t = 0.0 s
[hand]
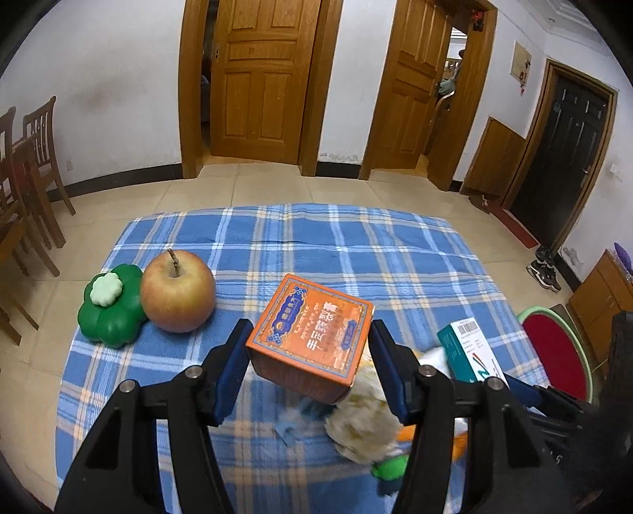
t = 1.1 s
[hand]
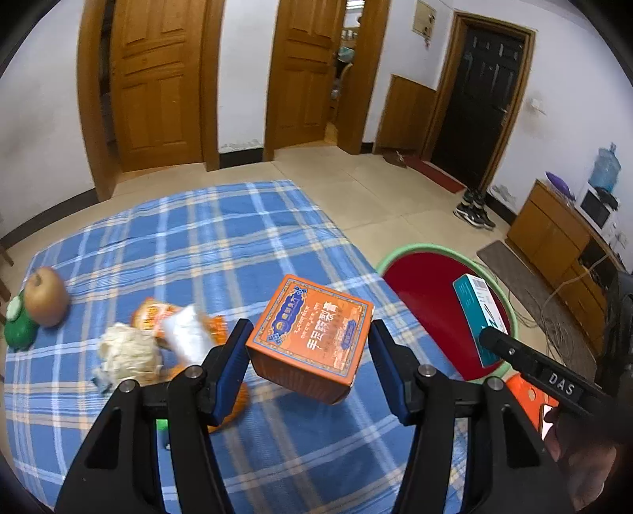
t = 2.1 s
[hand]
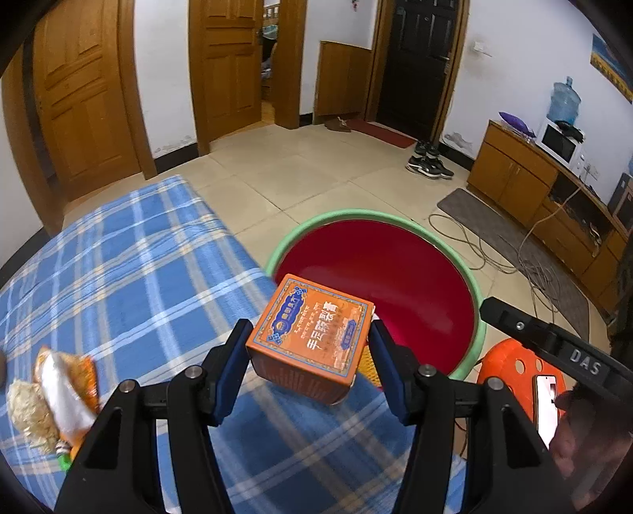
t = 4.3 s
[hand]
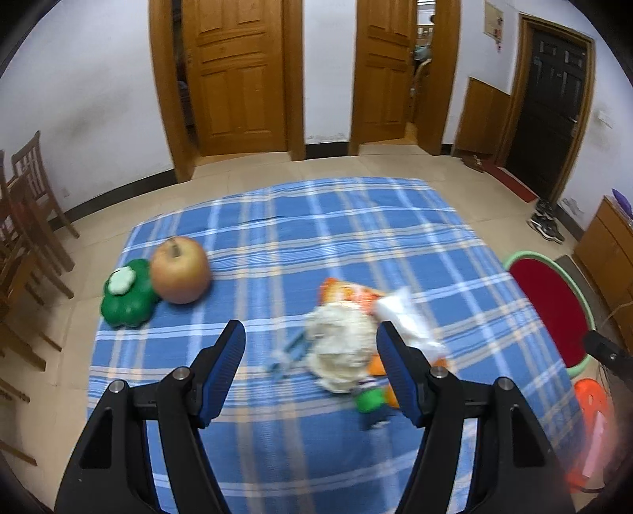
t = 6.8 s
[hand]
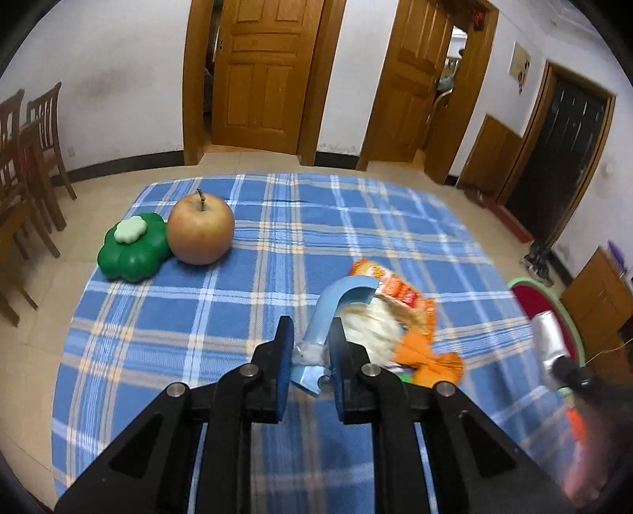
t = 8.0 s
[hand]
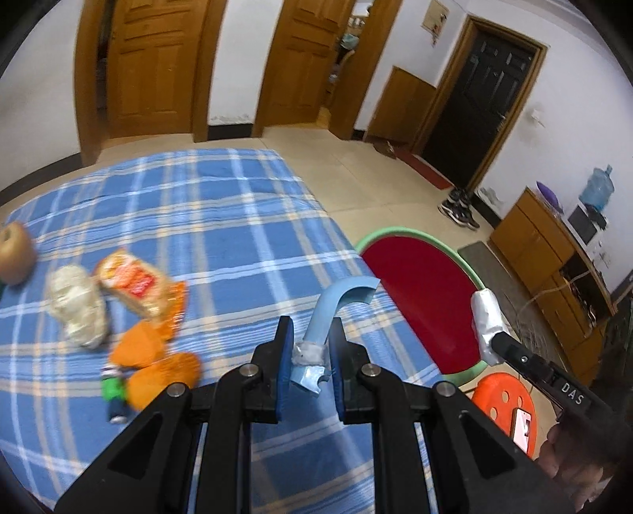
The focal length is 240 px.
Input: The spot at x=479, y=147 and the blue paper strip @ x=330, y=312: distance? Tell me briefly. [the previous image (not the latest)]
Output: Somewhere around 260.7 centimeters.
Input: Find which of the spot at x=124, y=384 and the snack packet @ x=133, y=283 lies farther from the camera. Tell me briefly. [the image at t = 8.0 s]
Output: It would be the snack packet @ x=133, y=283.
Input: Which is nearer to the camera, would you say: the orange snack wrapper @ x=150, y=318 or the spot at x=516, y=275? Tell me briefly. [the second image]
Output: The closer one is the orange snack wrapper @ x=150, y=318.
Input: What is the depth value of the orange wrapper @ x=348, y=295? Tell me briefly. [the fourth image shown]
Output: Looks like 22.4 centimeters.
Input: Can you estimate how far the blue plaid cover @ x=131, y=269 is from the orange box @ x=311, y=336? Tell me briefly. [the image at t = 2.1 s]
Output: Looks like 22.4 centimeters.
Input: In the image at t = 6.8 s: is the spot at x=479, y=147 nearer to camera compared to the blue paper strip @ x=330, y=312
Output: no
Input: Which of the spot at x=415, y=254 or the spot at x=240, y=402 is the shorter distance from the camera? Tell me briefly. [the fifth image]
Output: The spot at x=240, y=402 is in front.
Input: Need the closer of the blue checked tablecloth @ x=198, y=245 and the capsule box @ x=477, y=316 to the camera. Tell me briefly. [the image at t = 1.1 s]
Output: It looks like the capsule box is nearer.
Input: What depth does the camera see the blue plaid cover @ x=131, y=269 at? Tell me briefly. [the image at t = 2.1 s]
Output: It's about 20.8 centimeters away.
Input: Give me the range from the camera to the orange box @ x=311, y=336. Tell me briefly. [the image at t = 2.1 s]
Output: I'd estimate 10.1 centimeters.
